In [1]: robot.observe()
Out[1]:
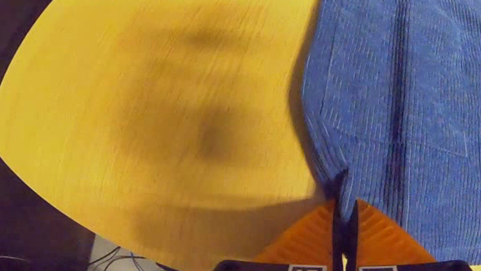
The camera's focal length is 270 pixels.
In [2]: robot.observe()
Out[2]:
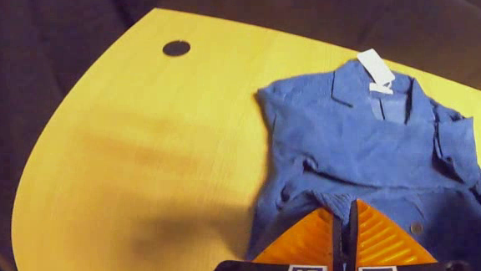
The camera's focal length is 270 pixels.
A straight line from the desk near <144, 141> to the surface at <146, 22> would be thirty-five centimetres long.
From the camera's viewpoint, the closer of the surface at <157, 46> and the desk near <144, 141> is the desk near <144, 141>.
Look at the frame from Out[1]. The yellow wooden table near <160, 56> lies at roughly twenty centimetres from the camera.
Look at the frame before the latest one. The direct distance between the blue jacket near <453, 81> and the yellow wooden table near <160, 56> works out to twenty-two centimetres.
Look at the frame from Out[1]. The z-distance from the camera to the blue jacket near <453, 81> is fourteen centimetres.
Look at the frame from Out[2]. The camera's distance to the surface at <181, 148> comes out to thirty-nine centimetres.
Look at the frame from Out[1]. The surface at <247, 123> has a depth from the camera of seventeen centimetres.
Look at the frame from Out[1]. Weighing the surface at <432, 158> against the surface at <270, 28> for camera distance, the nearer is the surface at <432, 158>.
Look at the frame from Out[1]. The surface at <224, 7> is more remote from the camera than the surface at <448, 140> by seven centimetres.
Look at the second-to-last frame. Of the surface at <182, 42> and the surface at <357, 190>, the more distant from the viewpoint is the surface at <182, 42>.
